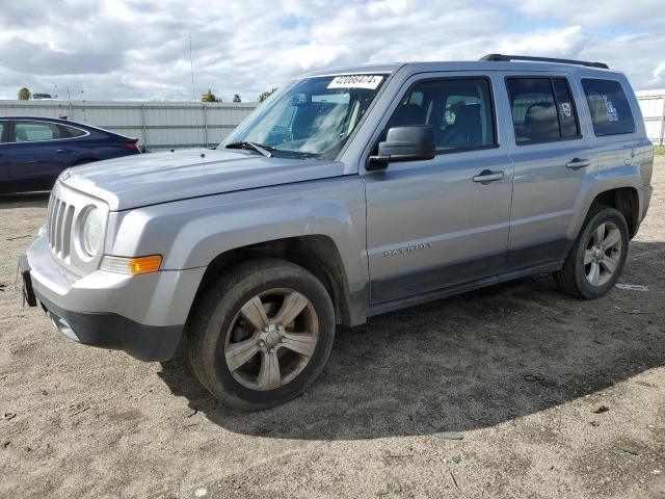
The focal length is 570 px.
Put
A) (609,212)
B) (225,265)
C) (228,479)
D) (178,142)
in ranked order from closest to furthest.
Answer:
(228,479)
(225,265)
(609,212)
(178,142)

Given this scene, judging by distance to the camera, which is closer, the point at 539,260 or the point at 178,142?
the point at 539,260

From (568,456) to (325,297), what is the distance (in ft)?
4.91

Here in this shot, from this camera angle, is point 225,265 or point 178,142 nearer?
point 225,265

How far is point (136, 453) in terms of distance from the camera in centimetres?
285

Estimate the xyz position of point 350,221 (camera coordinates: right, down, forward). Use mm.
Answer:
(106, -160, 3301)

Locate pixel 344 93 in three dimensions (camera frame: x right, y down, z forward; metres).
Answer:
(0.08, -1.04, 3.78)

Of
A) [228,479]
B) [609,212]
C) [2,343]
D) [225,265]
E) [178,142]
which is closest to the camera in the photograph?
[228,479]

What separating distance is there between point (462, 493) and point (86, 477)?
174 cm

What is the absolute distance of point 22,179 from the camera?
33.5 feet

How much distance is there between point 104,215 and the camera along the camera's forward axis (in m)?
2.77

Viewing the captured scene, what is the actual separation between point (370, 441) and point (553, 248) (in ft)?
8.30

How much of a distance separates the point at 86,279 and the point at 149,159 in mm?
1236

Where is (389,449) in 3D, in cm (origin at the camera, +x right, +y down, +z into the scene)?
(29, 101, 285)

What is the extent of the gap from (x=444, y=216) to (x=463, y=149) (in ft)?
1.73

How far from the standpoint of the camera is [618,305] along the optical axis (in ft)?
16.4

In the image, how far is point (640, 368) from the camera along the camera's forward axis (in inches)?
148

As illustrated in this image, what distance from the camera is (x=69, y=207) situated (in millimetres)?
3139

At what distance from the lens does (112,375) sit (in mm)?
3643

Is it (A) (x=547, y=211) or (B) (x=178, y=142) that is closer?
(A) (x=547, y=211)

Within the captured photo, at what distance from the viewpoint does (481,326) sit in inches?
176

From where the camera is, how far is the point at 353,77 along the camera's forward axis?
12.6 ft

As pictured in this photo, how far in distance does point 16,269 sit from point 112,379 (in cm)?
313
